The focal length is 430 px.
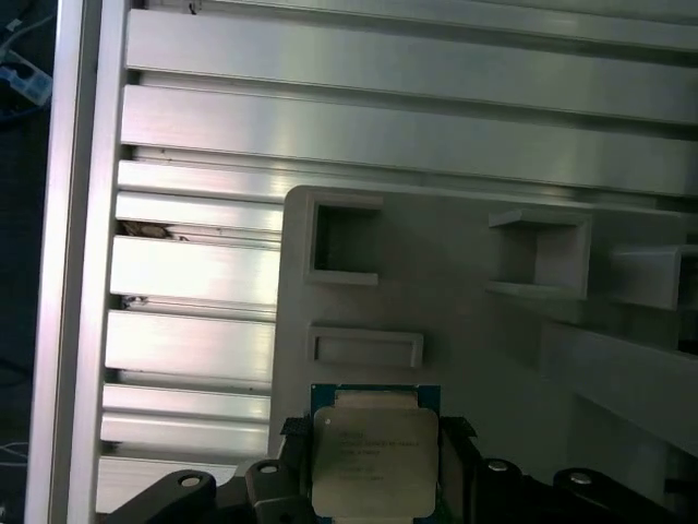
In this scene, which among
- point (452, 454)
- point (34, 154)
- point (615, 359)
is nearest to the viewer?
point (452, 454)

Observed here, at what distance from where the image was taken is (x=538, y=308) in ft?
0.746

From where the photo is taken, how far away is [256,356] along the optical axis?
230 mm

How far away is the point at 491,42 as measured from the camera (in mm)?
230

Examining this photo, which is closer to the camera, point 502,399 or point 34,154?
point 502,399

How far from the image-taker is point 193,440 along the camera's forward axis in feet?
0.758

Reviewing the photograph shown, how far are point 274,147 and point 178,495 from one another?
6.92 inches

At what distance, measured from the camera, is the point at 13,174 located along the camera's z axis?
101.0cm

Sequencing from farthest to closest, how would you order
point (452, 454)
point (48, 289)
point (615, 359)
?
point (48, 289) > point (615, 359) > point (452, 454)

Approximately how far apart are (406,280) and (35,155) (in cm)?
113.5

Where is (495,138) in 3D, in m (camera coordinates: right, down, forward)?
(0.079, -0.069, 0.231)

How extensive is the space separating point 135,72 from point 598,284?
0.887 feet

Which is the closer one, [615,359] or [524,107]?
[615,359]

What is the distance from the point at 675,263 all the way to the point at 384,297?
13.3 centimetres

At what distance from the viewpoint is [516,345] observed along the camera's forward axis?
227mm

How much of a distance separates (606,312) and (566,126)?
0.103 metres

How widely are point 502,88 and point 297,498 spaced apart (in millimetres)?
221

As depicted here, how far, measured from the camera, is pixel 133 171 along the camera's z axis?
225 millimetres

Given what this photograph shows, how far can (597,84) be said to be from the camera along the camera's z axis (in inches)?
9.11

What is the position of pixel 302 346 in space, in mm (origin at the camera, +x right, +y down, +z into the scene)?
(-24, 41, 222)

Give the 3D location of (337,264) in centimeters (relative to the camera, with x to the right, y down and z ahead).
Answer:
(-0.6, -0.1, 22.3)

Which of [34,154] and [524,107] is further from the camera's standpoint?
[34,154]

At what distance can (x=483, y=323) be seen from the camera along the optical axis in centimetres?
22.6
